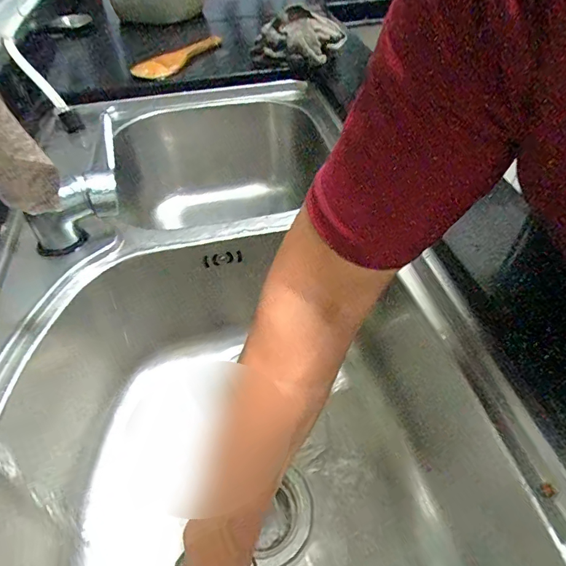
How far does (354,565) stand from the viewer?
1.369 feet

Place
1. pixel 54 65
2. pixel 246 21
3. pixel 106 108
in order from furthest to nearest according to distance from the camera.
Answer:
pixel 246 21 > pixel 54 65 > pixel 106 108

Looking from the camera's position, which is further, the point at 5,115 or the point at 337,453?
the point at 337,453

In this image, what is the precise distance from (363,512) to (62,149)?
1.837ft

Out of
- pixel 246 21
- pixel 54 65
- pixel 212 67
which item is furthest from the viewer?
pixel 246 21

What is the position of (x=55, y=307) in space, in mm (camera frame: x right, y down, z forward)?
(-212, 23, 394)

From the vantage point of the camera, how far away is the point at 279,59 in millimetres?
686

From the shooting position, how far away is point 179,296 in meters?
0.510

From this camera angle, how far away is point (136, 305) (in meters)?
0.483

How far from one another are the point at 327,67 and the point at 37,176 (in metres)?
0.535

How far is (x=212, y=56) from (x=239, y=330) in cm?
49.9

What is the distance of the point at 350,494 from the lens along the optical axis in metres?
0.453

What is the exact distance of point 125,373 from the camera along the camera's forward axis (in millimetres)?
508

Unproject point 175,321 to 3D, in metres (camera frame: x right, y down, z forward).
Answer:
(-0.133, 0.048, 0.525)

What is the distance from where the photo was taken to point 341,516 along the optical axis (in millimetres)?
444

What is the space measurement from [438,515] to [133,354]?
375mm

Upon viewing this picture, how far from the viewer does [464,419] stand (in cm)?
45.9

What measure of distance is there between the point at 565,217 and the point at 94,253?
432 mm

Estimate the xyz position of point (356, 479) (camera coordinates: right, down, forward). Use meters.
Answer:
(0.080, 0.213, 0.460)

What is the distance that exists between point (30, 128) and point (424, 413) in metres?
0.600

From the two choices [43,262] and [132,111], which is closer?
[43,262]

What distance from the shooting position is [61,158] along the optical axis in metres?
0.545

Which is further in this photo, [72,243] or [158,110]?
[158,110]
